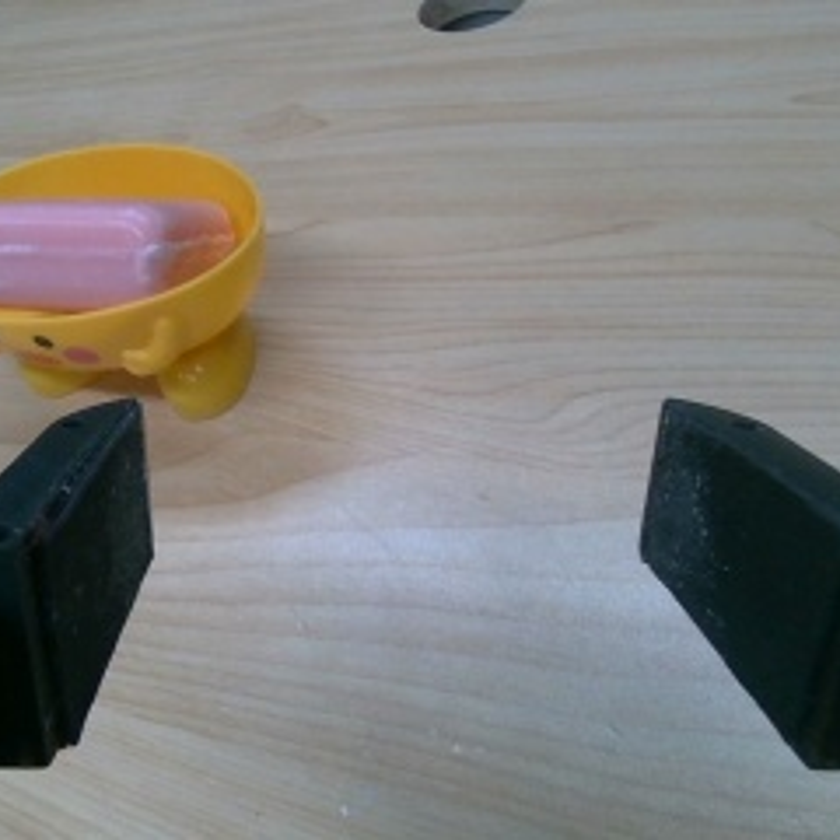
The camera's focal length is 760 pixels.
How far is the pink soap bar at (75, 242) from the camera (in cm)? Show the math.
Actual size ≈ 2.8 cm
Endpoints: (75, 201), (75, 309)
Apparent size = 309 - 201 = 108 px
Distance = focal length · actual size / apparent size = 760 · 2.8 / 108 = 19.7 cm
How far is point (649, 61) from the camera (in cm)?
28.8
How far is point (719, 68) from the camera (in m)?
0.274
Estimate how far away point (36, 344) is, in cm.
20.9
